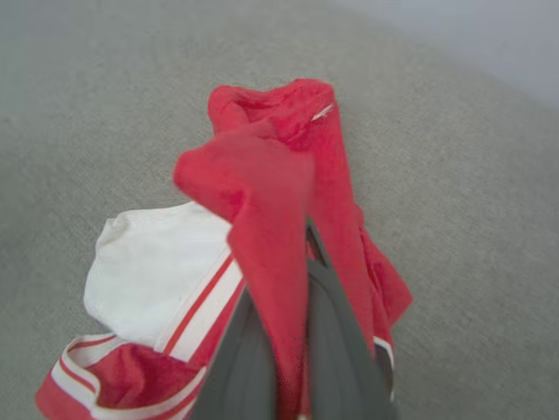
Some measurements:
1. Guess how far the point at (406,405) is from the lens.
Its depth is about 16.1 cm.
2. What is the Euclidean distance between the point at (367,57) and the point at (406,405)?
Just about 28.6 cm.
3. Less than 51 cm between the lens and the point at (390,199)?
yes
